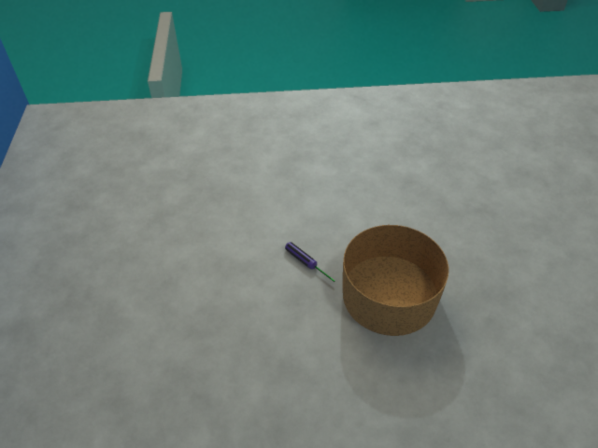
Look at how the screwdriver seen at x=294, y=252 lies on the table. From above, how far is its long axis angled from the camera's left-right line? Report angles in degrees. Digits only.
45

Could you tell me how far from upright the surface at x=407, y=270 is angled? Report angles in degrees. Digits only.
90

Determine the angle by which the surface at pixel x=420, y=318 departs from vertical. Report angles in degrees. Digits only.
3

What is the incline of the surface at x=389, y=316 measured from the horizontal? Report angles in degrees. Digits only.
88

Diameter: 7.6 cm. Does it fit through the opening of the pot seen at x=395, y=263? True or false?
true

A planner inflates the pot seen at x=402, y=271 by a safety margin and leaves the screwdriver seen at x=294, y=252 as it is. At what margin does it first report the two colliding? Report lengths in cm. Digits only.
1.5

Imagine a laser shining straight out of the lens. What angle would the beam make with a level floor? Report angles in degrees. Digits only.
48

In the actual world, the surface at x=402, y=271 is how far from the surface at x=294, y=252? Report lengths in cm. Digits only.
19.3

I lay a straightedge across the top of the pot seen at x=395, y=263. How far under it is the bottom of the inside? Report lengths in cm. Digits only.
8.0

